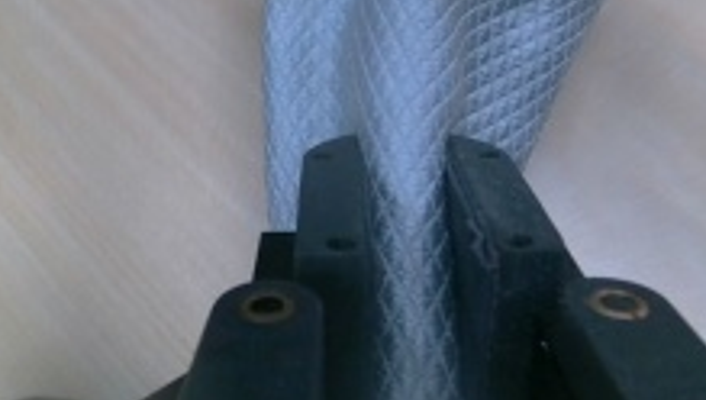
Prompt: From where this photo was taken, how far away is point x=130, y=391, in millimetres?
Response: 145 mm

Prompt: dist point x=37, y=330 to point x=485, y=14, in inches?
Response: 4.5 in

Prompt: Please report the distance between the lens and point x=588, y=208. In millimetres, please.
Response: 152 mm

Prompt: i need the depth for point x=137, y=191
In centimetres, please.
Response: 15.7 cm

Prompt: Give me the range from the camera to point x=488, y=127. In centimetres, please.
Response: 10.4 cm

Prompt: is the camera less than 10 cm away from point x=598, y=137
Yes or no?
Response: no

